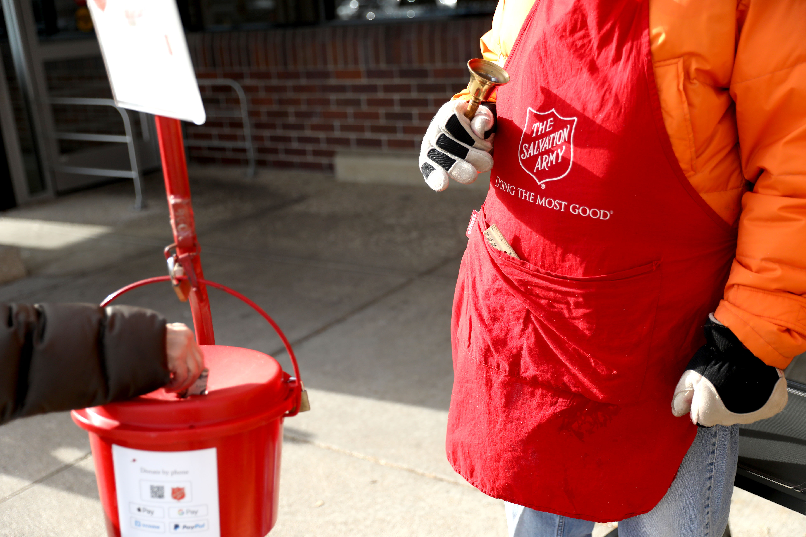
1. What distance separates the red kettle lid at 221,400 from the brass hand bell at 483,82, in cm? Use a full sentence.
The distance from the red kettle lid at 221,400 to the brass hand bell at 483,82 is 55 centimetres.
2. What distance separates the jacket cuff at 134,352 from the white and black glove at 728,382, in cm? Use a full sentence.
The distance from the jacket cuff at 134,352 to the white and black glove at 728,382 is 73 centimetres.
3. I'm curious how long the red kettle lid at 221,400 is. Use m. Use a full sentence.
The object referred to as the red kettle lid at 221,400 is roughly 0.25 metres long.
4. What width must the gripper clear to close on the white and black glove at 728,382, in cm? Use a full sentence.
The white and black glove at 728,382 is roughly 11 centimetres across.
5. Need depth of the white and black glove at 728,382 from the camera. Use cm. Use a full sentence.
From where the picture was taken, the white and black glove at 728,382 is about 146 centimetres away.
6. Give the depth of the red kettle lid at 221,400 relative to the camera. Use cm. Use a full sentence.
The red kettle lid at 221,400 is at a depth of 149 centimetres.
